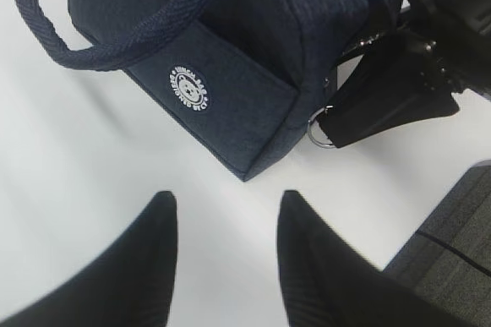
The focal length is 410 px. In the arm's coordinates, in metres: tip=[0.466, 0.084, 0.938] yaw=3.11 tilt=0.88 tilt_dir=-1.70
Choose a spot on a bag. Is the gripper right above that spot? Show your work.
Bag: pixel (236, 56)
Going straight down, the gripper lands at: (192, 298)
Offset right in the picture ≈ 0.012 m
Offset up in the picture ≈ 0.113 m
Picture right, in the arm's axes = (cos(yaw), sin(yaw)) = (cos(3.11), sin(3.11)) = (-1.000, 0.032)
Picture up, in the arm's axes = (-sin(yaw), cos(yaw)) = (-0.032, -1.000)
Move = offset right × picture right + offset up × picture up = 0.012 × (-1.000, 0.032) + 0.113 × (-0.032, -1.000) = (-0.016, -0.113) m
Goal = tip + move = (0.466, 0.084) + (-0.016, -0.113) = (0.450, -0.029) m
Length of the move = √((-0.016)² + (-0.113)²) = 0.114 m
Lined up (within 0.02 m)? 0.114 ≥ 0.02, so no
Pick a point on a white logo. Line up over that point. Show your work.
White logo: pixel (188, 86)
Going straight down, the gripper lands at: (192, 298)
Offset right in the picture ≈ -0.013 m
Offset up in the picture ≈ 0.122 m
Picture right, in the arm's axes = (cos(yaw), sin(yaw)) = (cos(3.11), sin(3.11)) = (-1.000, 0.032)
Picture up, in the arm's axes = (-sin(yaw), cos(yaw)) = (-0.032, -1.000)
Move = offset right × picture right + offset up × picture up = -0.013 × (-1.000, 0.032) + 0.122 × (-0.032, -1.000) = (0.009, -0.122) m
Goal = tip + move = (0.466, 0.084) + (0.009, -0.122) = (0.475, -0.038) m
Length of the move = √(0.009² + (-0.122)²) = 0.122 m
Lined up already (within 0.02 m)? 0.122 ≥ 0.02, so no
